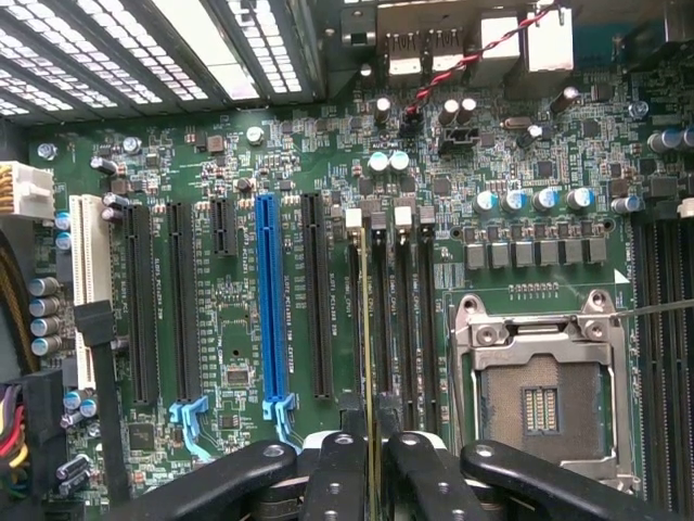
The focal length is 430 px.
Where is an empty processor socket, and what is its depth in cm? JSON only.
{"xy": [542, 402], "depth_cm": 18.5}
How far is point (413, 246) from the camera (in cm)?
18.9
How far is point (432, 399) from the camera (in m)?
0.188
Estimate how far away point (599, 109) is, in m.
0.187
